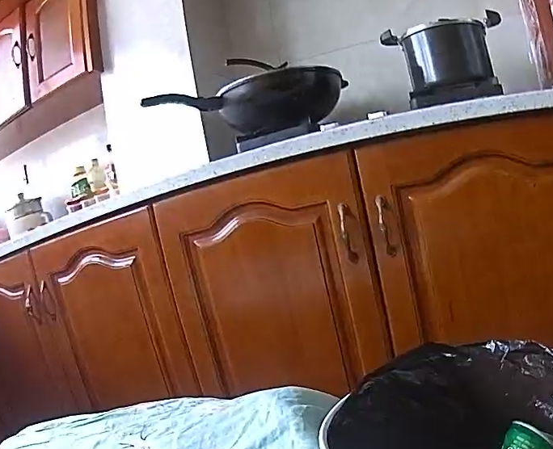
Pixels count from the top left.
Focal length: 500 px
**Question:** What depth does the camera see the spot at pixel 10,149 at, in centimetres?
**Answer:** About 202.3 centimetres.

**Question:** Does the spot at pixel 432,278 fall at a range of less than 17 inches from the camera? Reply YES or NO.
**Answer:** NO.

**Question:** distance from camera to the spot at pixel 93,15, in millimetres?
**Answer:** About 1494 millimetres.

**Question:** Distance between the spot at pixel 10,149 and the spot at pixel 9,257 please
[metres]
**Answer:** About 0.919 metres.

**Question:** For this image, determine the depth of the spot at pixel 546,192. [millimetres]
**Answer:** About 800 millimetres.

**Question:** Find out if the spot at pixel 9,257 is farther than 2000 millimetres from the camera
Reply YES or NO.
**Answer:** NO.

